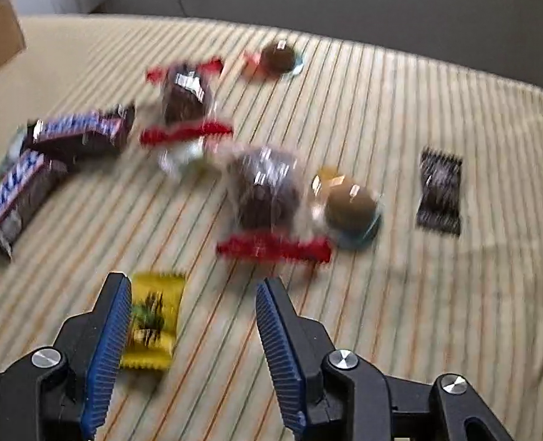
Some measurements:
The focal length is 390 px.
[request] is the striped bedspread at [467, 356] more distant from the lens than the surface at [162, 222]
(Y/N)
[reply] N
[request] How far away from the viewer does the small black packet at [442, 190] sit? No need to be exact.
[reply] 205 mm
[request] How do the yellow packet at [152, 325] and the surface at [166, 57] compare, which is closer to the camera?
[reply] the yellow packet at [152, 325]
